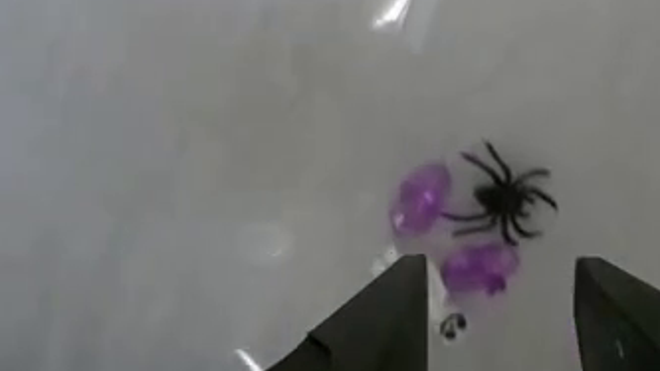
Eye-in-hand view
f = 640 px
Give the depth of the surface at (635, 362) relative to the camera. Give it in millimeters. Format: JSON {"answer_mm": 75}
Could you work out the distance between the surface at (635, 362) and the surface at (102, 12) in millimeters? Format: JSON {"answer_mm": 154}
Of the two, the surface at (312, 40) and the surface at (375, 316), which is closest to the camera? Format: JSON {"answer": "surface at (375, 316)"}
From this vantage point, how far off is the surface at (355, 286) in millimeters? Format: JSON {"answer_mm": 195}
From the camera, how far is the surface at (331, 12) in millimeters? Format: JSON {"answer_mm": 177}
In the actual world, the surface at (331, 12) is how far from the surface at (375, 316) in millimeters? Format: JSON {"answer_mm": 115}
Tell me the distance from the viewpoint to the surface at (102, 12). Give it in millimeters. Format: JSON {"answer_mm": 176}
